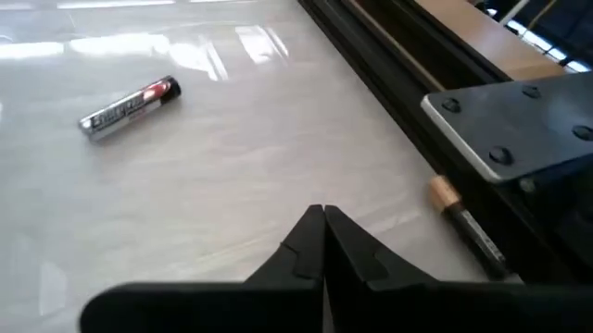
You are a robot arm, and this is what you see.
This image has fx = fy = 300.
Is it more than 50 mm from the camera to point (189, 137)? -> Yes.
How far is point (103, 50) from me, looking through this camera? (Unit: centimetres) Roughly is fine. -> Approximately 15 cm.
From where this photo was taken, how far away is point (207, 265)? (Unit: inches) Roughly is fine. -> Approximately 4 in.
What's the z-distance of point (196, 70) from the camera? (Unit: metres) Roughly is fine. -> Approximately 0.16 m.
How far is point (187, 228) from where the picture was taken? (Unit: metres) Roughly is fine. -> Approximately 0.10 m.
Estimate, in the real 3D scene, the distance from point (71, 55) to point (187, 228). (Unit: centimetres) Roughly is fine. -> Approximately 12 cm.
